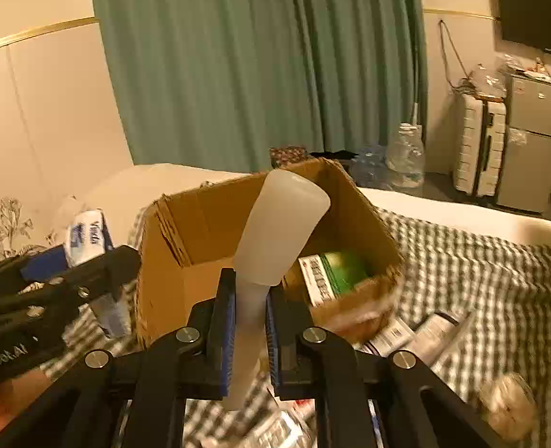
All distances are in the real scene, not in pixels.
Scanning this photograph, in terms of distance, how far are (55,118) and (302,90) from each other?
71.26 inches

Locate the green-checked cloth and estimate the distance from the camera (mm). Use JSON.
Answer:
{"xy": [488, 287], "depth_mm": 349}

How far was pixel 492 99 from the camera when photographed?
3.854ft

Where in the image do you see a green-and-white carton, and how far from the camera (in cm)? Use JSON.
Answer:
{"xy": [333, 270], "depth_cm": 35.1}

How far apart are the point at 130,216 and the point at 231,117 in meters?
0.92

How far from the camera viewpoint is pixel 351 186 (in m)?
0.37

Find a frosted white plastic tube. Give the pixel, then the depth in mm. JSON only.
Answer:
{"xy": [274, 244], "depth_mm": 102}

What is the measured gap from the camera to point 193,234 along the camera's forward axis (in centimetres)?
43.7

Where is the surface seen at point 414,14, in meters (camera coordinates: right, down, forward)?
(0.954, -1.330, 1.406)

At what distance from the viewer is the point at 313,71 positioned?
2.00 meters

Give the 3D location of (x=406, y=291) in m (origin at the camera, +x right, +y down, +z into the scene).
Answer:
(0.190, 0.099, 0.388)

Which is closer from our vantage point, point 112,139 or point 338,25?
point 112,139

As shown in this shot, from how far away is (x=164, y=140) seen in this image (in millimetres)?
1108

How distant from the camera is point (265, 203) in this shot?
10.0cm

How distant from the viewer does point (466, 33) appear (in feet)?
4.24

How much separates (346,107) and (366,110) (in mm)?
160

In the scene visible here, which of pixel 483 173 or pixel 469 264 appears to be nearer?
pixel 469 264

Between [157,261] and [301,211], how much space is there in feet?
1.00

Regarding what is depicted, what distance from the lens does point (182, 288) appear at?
1.433 feet

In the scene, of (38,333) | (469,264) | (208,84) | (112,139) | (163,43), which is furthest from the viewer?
(208,84)
